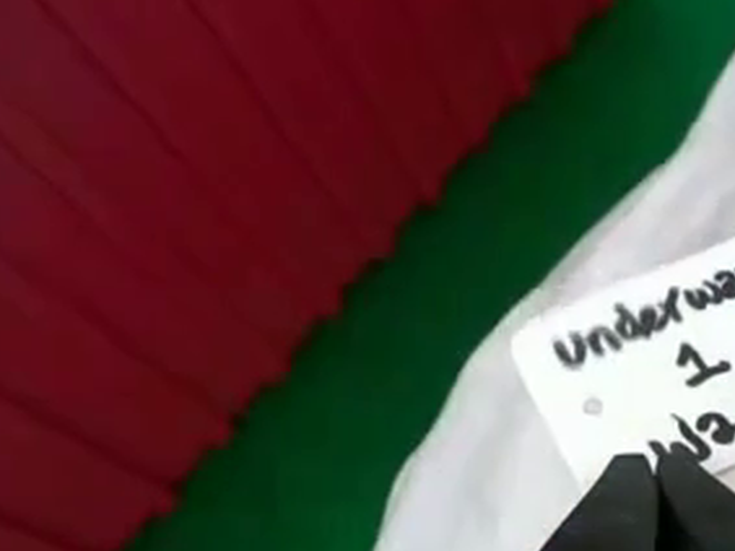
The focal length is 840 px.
- Ranking the spot at pixel (642, 240) and the spot at pixel (263, 388) by distance from the camera, which comes out farther?
- the spot at pixel (263, 388)
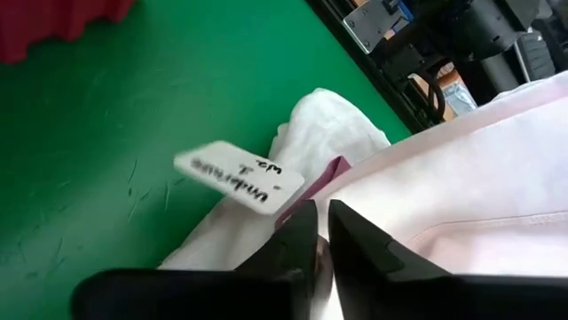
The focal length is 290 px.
- Ranking the spot at pixel (152, 43) and the spot at pixel (507, 21) by distance from the camera, which comes out farther?
- the spot at pixel (507, 21)
